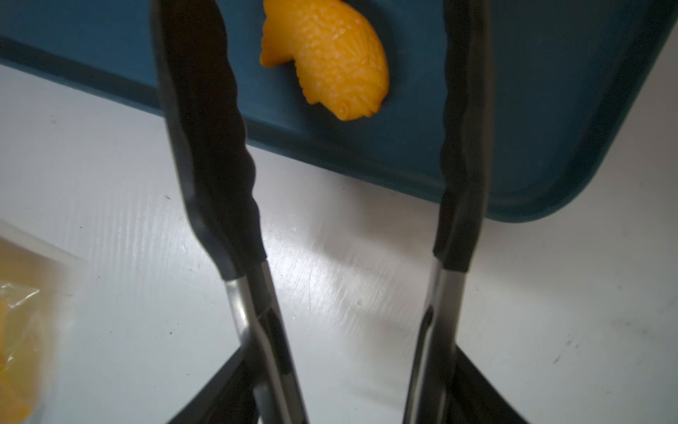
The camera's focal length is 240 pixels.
Input: Is moving the gripper left a move toward the orange fish cookie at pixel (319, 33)? True or false?
Output: True
Input: i'm wondering: would 5 centimeters forward take the fingertips past the blue tray at pixel (575, 50)? True or false?
Output: False
Input: The blue tray at pixel (575, 50) is the destination. Which way should the orange fish cookie be pushed: left or right?
Output: Right
Input: up or down in the image to move the gripper toward the blue tray at pixel (575, 50)?
Output: Up
